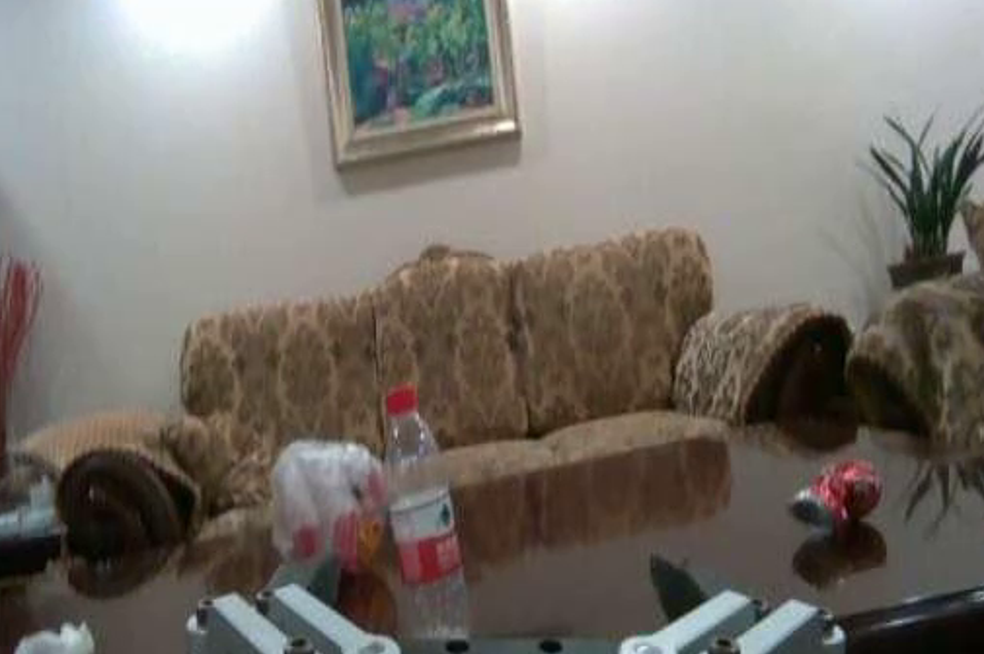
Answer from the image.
How much does the red foil wrapper measure along its longest side?
0.094m.

